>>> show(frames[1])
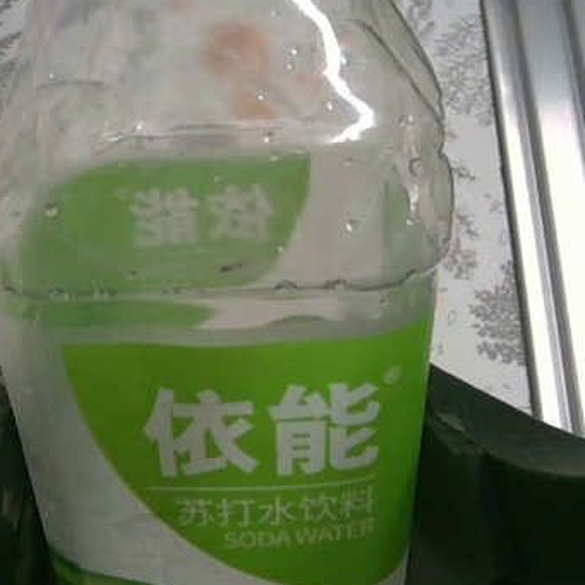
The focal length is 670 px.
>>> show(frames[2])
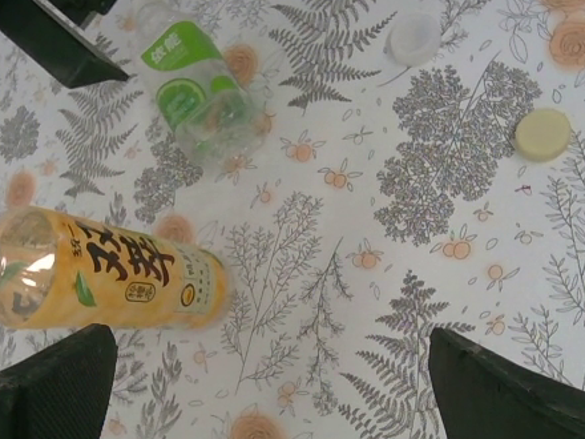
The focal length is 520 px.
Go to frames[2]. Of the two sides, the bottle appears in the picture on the left.
